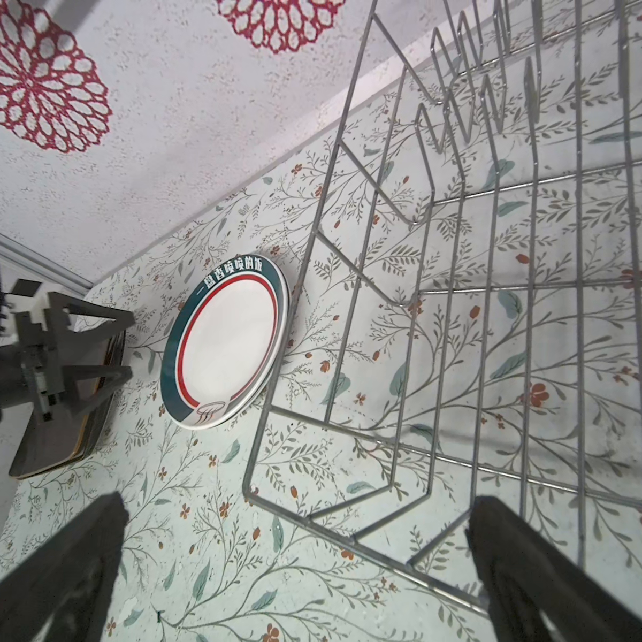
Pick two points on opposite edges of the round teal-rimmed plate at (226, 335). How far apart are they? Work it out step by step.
Physical size ~ 19.9 cm
Edge pixels: (189, 428), (258, 255)
Apparent size = sqrt((258 - 189)**2 + (428 - 255)**2) = 186 px
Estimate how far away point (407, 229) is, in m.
0.35
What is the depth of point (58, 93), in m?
0.52
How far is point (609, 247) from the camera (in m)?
0.24
